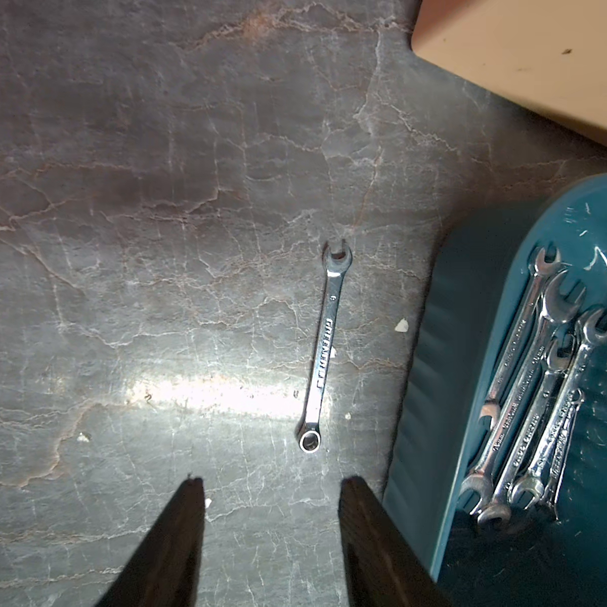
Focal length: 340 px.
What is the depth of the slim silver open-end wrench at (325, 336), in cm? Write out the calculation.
Real size ≈ 11.7 cm
Endpoints: (308, 452), (338, 252)
Size in pixels = √((338 - 308)² + (452 - 252)²) = 202 px
Depth = focal length · real size / size in pixels = 340 · 11.7 / 202 = 19.7 cm
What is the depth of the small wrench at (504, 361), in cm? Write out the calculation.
Real size ≈ 10.5 cm
Endpoints: (481, 416), (546, 261)
Size in pixels = √((546 - 481)² + (416 - 261)²) = 168 px
Depth = focal length · real size / size in pixels = 340 · 10.5 / 168 = 21.2 cm
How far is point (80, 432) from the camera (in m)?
0.183
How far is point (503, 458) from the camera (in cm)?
25.2
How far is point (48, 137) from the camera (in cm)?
15.2
